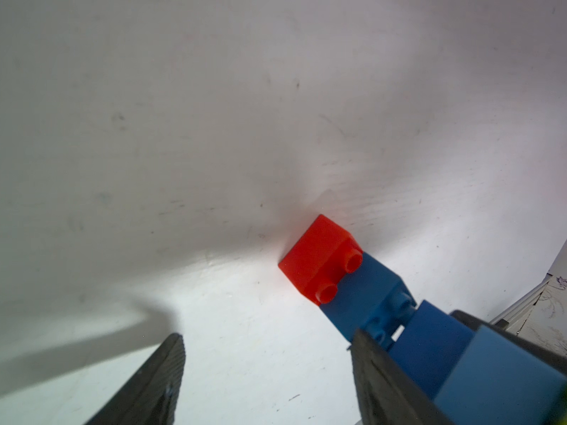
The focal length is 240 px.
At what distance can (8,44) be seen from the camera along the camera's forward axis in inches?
1.79

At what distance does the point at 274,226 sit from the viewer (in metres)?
0.10

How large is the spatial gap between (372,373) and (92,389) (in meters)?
0.10

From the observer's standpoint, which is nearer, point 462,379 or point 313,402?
point 462,379

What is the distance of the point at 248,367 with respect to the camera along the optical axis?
13.1 centimetres

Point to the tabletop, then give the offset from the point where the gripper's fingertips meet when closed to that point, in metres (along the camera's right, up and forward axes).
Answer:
[153,147], offset (-0.032, 0.067, -0.030)

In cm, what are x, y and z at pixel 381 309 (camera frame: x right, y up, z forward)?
(3.9, -3.7, 9.9)

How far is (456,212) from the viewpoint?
0.601ft

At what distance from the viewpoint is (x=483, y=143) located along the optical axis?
16.1 cm

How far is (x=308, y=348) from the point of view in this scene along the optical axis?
0.509 feet

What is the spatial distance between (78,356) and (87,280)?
1.19 inches

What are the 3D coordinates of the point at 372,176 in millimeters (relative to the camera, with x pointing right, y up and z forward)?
(43, 17, 119)

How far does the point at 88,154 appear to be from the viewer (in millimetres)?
59

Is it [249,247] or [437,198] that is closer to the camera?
[249,247]

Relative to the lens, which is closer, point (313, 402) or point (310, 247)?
point (310, 247)

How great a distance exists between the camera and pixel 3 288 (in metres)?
0.06

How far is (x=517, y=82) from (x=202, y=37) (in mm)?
191

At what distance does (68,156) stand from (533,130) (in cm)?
28.6
